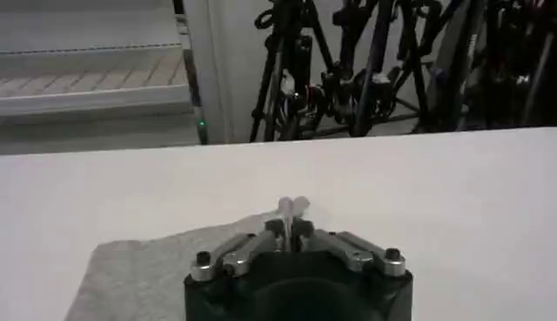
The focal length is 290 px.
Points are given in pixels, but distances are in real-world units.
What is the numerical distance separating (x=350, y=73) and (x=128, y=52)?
0.60 m

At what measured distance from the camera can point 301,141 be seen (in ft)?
0.97

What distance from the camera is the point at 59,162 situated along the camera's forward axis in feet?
0.90

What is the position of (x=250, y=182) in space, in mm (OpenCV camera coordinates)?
(-27, 14, 247)

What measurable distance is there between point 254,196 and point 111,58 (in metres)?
0.72

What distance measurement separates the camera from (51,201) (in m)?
0.23

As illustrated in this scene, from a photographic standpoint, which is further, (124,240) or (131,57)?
(131,57)

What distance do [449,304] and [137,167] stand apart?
26.3 centimetres

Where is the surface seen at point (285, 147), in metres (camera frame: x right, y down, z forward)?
(0.003, -0.018, 0.287)

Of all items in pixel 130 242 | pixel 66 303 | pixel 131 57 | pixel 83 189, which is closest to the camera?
pixel 66 303

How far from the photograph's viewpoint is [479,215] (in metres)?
0.22

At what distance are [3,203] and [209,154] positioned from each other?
16.8 centimetres

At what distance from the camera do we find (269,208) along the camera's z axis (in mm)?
225

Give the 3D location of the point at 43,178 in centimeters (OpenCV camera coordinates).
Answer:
(-21.3, 1.1, 25.5)

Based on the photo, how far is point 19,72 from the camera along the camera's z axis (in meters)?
0.65

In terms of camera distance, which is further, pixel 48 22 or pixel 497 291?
pixel 48 22

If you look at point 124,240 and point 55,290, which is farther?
point 124,240

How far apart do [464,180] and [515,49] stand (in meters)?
0.83

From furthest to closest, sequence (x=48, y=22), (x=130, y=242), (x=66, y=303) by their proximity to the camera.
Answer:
(x=48, y=22)
(x=130, y=242)
(x=66, y=303)

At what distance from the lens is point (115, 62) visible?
712 millimetres

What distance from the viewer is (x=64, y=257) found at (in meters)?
0.19

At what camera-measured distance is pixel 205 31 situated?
957 millimetres

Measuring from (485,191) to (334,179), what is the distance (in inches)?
4.86
